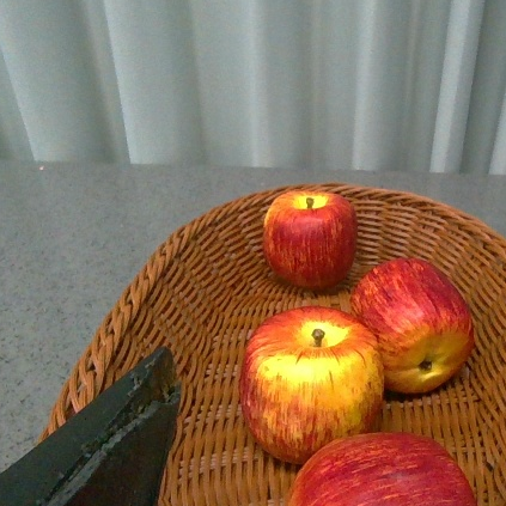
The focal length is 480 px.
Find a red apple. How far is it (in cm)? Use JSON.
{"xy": [388, 482], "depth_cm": 15.6}
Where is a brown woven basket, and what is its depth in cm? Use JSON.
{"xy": [207, 288], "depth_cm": 33.3}
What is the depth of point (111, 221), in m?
0.49
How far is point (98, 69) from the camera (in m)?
0.61
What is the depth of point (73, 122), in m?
0.63
